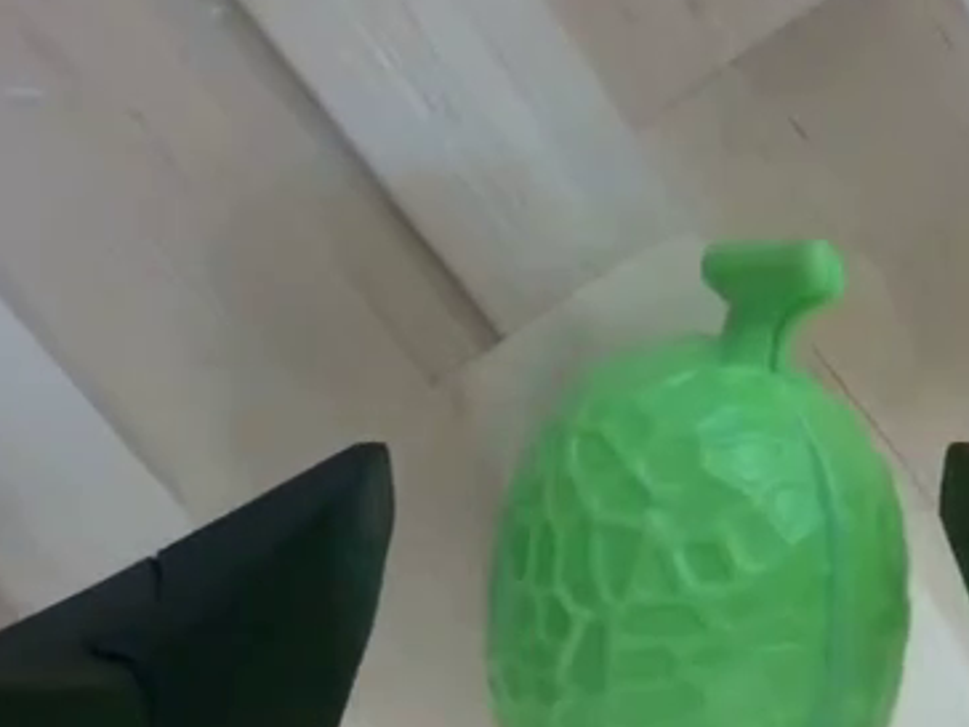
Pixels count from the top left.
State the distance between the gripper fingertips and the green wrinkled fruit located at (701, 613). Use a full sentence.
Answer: From the fingertips, the distance to the green wrinkled fruit located at (701, 613) comes to 2.7 cm.
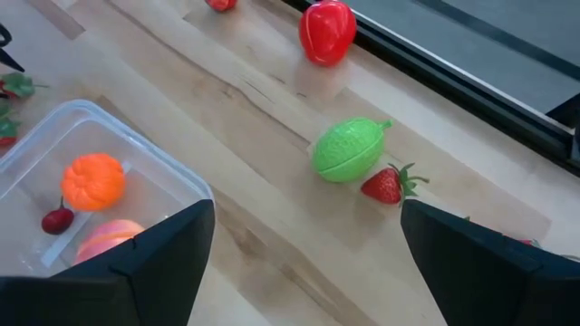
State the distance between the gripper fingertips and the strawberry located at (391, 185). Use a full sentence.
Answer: From the fingertips, the distance to the strawberry located at (391, 185) comes to 15.7 cm.
